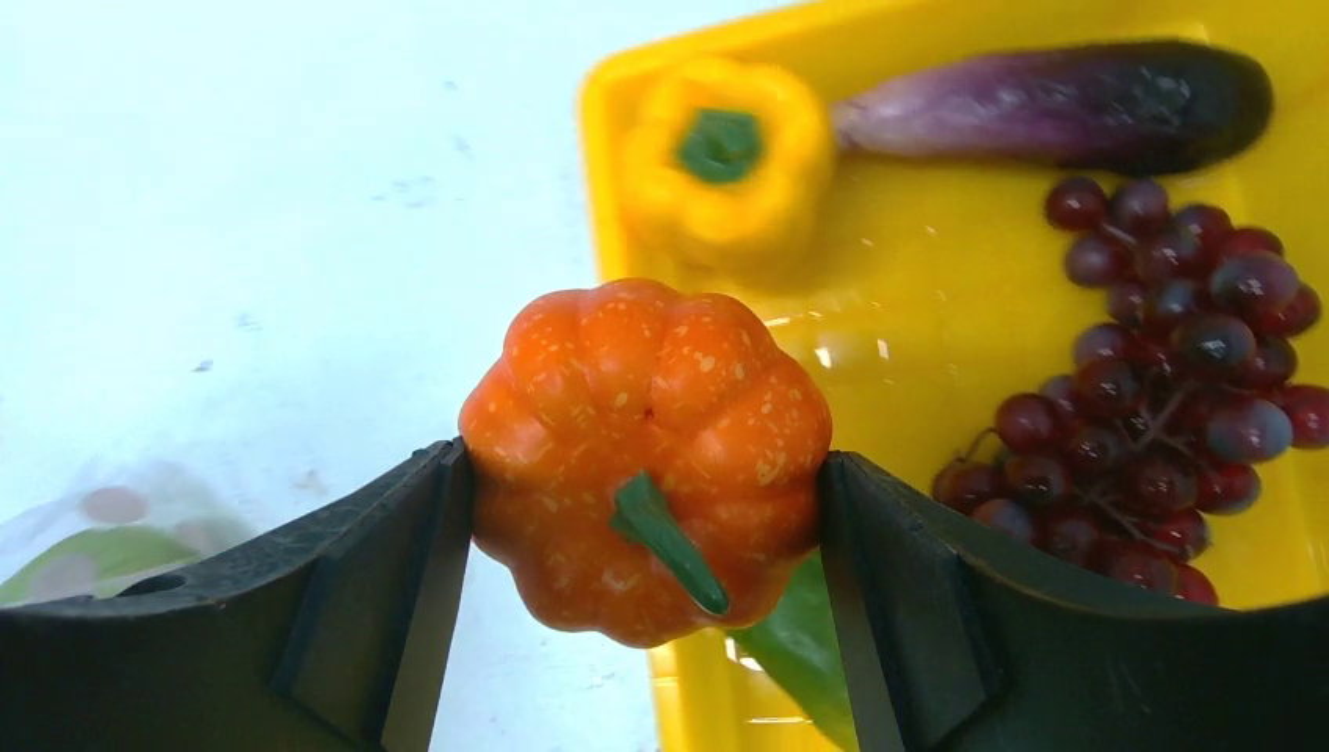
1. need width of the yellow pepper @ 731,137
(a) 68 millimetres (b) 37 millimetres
a
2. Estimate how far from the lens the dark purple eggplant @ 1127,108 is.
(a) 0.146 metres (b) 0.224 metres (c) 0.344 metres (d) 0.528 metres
b
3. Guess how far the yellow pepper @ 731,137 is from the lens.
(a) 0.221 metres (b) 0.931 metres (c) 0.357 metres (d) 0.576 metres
a
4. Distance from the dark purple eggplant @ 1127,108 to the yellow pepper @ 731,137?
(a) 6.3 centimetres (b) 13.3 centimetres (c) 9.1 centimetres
b
